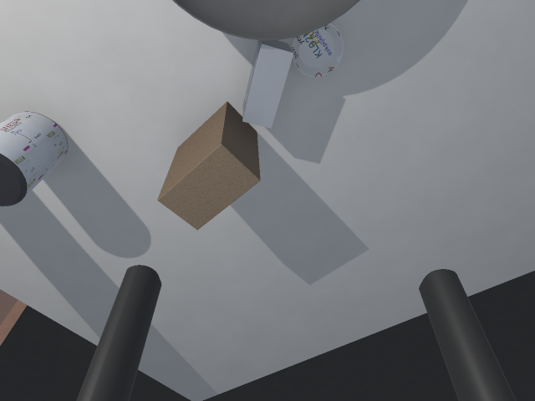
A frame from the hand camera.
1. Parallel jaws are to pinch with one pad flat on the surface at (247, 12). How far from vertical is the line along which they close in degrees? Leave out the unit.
43
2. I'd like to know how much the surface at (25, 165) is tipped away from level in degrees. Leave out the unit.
90
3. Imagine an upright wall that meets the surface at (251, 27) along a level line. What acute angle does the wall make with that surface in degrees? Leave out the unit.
26
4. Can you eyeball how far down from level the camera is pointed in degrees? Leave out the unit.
56
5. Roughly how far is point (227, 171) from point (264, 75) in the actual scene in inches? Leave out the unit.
4.4
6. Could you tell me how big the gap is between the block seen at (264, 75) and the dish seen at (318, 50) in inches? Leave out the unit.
0.2
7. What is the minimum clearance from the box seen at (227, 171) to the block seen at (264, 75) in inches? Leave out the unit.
0.5
